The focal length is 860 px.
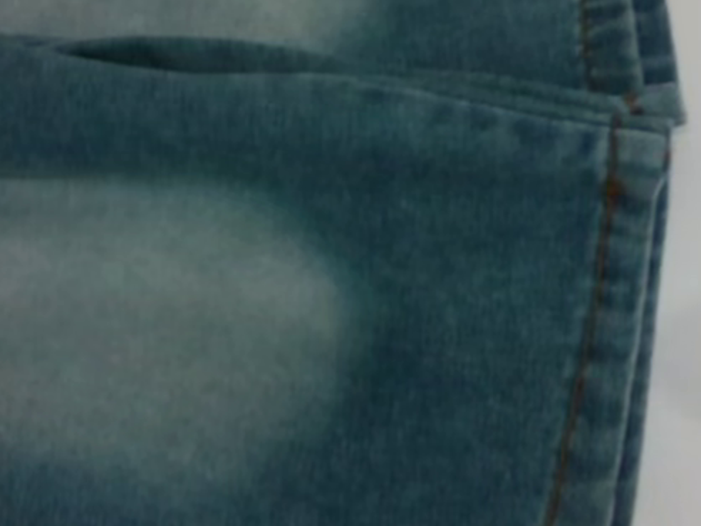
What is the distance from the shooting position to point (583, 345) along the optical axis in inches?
9.58

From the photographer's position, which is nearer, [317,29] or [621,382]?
[621,382]

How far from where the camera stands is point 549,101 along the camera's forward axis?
25.6cm

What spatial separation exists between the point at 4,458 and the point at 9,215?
7.8cm

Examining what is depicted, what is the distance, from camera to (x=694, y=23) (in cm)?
28.7

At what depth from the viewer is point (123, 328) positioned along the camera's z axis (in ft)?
0.867

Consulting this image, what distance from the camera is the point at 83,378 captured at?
26.0 centimetres

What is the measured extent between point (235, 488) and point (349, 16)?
16.4 centimetres

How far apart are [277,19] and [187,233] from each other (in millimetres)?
87

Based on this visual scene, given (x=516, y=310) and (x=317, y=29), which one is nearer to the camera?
(x=516, y=310)

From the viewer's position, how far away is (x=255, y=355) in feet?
0.839

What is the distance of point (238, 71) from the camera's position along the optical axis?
0.270 meters

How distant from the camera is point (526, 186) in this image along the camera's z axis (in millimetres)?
257

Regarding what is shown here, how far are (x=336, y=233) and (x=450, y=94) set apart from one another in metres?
0.054

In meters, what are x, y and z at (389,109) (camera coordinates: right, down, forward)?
(0.012, -0.046, 0.257)

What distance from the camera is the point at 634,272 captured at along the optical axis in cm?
25.0

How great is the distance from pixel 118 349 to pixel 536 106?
0.144 m

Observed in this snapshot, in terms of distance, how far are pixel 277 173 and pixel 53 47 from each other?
7.9 cm

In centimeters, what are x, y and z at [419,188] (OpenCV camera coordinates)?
(2.1, -2.3, 26.2)

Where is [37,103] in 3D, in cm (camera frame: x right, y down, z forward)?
(-9.4, -4.8, 26.6)
